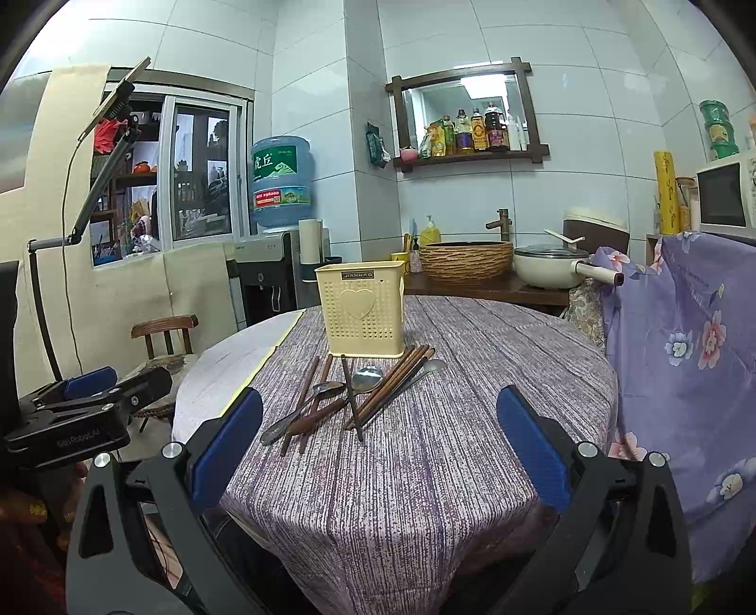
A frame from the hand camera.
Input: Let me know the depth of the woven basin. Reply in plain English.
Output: Seen from the camera, the woven basin lies at a depth of 981 mm.
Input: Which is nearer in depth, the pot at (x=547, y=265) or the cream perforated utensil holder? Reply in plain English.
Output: For the pot at (x=547, y=265) versus the cream perforated utensil holder, closer to the camera is the cream perforated utensil holder.
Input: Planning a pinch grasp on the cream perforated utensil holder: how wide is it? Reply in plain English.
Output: The breadth of the cream perforated utensil holder is about 136 mm.
